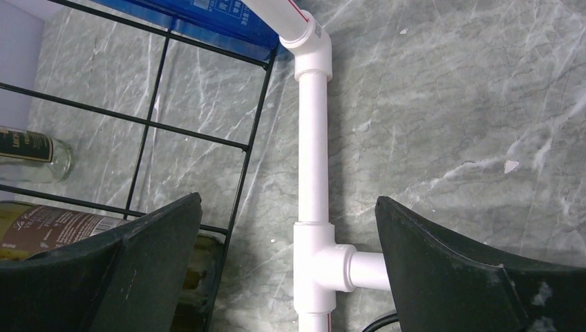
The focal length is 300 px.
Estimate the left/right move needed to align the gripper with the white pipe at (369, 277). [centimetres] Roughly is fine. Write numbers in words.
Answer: Six centimetres to the right.
